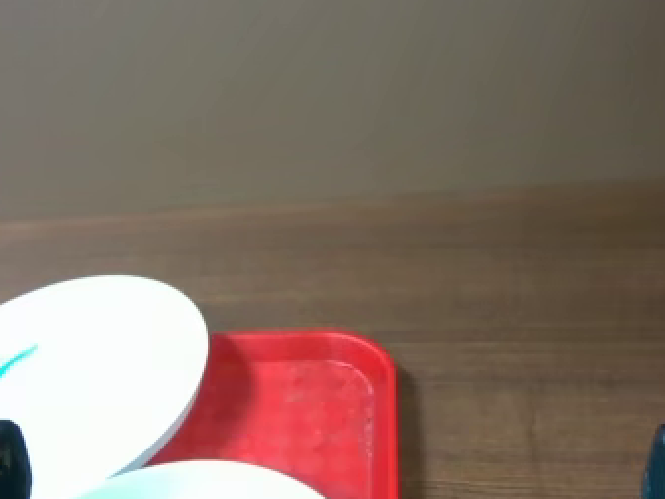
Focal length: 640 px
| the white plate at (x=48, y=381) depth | 16.1 inches |
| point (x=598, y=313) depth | 16.7 inches |
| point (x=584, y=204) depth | 22.0 inches |
